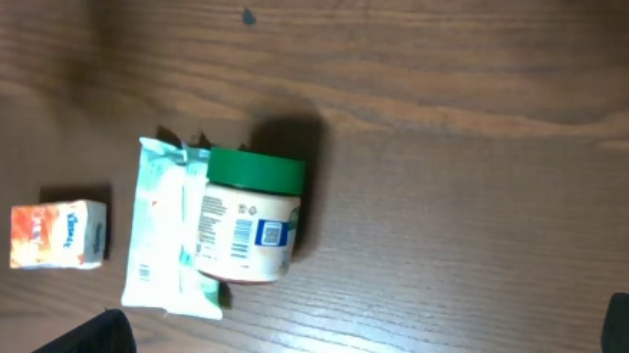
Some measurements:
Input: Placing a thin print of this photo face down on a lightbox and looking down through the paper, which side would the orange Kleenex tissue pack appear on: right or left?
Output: Right.
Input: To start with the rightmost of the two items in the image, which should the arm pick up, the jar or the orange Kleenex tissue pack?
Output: The jar.
